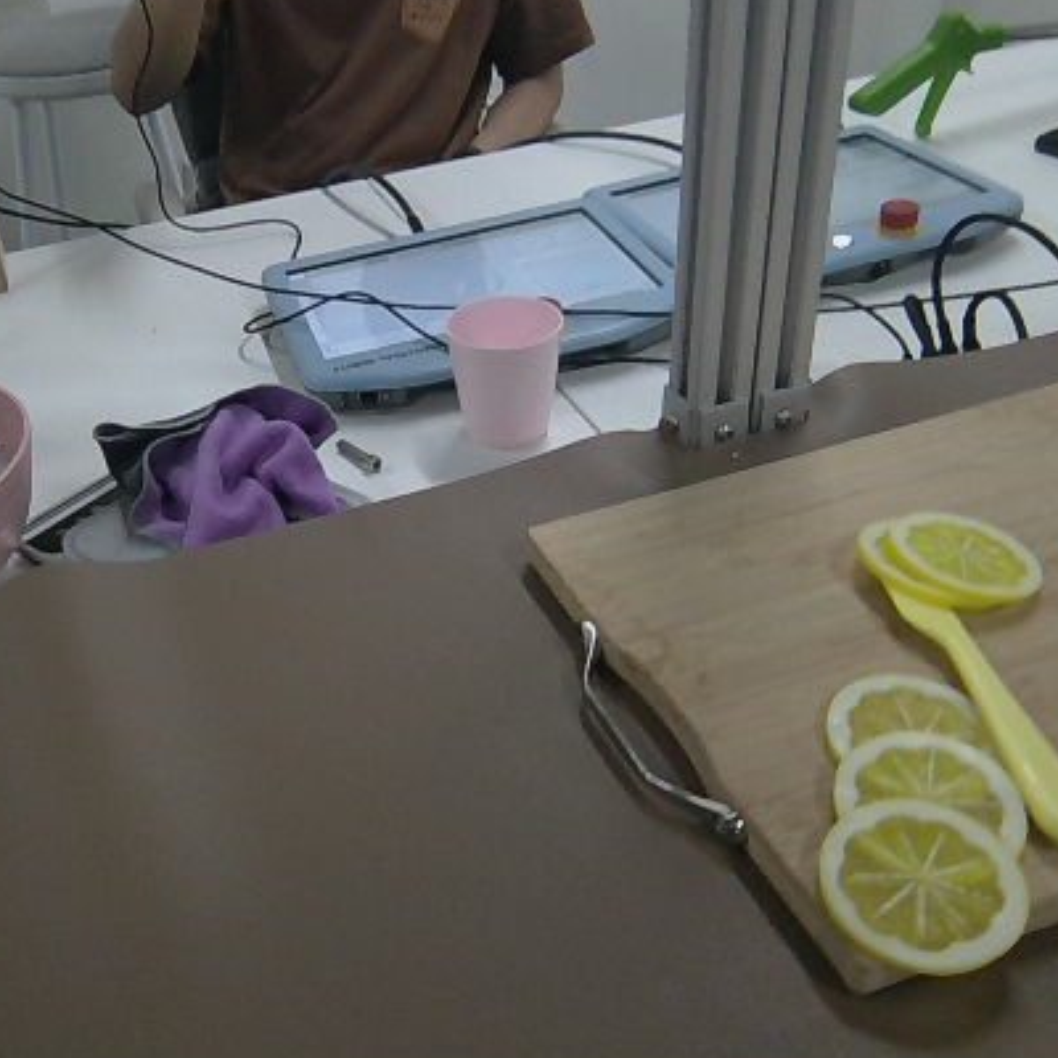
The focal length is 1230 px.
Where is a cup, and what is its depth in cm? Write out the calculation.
Location: (501, 337)
Endpoints: (505, 297), (505, 448)
Size in pixels = 448 − 297 = 151 px
Physical size ≈ 10.0 cm
Distance from the camera = focal length × physical size ÷ size in pixels = 1230 × 10.0 ÷ 151 = 81.5 cm
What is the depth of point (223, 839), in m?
0.446
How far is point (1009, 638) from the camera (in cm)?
46.3
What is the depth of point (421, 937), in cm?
40.5
